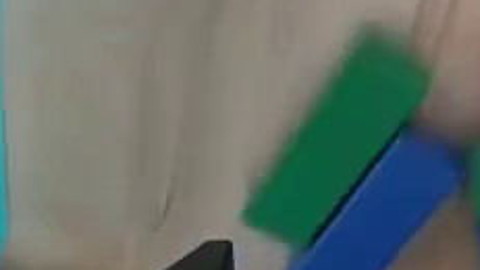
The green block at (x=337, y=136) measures 1.0 inches across.
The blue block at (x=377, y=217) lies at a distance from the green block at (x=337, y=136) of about 1.2 inches.
